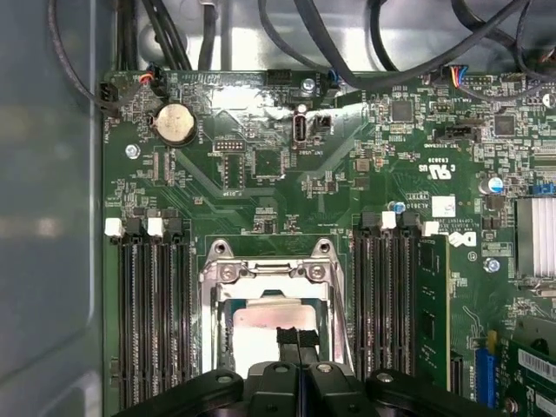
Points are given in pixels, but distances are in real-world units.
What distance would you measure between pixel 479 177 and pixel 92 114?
214 mm

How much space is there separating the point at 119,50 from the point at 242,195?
114 millimetres

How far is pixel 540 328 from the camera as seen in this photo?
15.3 cm

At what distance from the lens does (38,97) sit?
13.8cm

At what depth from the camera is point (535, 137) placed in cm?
19.3

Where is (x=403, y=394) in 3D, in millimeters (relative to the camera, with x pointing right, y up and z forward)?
(37, -54, 100)

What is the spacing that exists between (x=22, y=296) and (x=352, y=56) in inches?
8.02

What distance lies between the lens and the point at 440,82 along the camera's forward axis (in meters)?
0.192

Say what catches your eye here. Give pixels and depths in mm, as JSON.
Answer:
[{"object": "cpu", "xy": [256, 326], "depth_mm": 178}, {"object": "socket", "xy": [215, 276], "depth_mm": 185}]

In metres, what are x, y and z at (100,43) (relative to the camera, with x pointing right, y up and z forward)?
(-0.098, 0.094, 0.187)

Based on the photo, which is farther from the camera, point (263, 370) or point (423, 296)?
point (423, 296)

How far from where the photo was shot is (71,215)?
0.161 meters

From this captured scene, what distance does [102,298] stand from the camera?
183 millimetres

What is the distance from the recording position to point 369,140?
0.625ft

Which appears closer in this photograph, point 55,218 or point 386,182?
point 55,218

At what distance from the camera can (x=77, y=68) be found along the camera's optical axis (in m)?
0.167

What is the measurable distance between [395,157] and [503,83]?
0.076m

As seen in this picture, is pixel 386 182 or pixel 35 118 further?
pixel 386 182
